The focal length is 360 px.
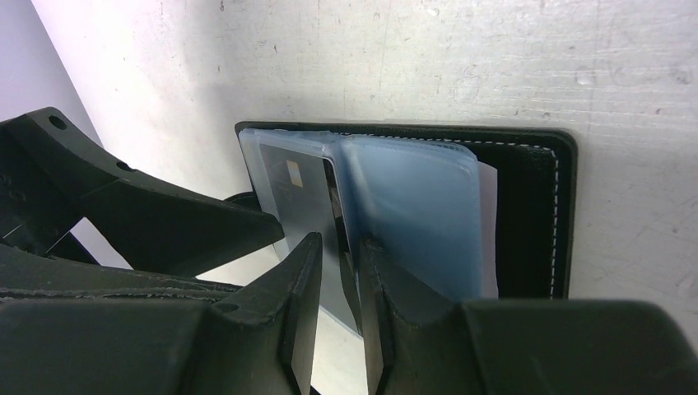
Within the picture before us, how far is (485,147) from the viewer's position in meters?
0.09

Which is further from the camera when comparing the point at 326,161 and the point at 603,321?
the point at 326,161

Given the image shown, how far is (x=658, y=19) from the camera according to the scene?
6.2 cm

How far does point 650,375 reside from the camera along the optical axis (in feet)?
0.10

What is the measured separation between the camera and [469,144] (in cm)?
9.5

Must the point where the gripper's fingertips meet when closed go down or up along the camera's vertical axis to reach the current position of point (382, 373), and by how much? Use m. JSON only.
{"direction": "down", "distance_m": 0.018}

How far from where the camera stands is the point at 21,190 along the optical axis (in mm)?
143

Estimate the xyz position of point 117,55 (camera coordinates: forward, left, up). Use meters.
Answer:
(0.294, 0.191, 0.118)

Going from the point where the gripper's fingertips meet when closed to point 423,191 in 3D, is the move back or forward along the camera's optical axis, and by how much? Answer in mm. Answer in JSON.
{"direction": "back", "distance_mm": 44}

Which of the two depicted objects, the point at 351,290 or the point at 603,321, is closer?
the point at 603,321

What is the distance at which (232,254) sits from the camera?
18.4 centimetres

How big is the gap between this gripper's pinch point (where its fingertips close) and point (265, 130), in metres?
0.06

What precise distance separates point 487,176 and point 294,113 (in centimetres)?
8.9

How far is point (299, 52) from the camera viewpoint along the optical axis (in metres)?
0.13

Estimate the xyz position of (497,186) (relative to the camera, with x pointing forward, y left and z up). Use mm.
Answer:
(93, -40, 3)

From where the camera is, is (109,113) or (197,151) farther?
(109,113)

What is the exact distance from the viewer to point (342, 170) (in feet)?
0.42

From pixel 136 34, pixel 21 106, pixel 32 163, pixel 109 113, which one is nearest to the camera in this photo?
pixel 32 163

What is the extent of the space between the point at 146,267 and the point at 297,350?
0.438ft

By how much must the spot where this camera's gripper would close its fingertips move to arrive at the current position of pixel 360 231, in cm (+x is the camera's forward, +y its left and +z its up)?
(-1.0, -0.8, 0.5)

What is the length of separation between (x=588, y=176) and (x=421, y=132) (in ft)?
0.15

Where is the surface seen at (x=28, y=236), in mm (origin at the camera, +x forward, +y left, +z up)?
(138, 125, -16)

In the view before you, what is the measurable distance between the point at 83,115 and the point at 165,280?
22.51 inches

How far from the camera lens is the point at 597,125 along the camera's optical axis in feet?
0.25

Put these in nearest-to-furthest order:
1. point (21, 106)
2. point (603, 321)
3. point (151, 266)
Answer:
point (603, 321) → point (151, 266) → point (21, 106)

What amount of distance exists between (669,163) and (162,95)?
28.0 cm

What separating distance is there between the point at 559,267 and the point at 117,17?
1.025 ft
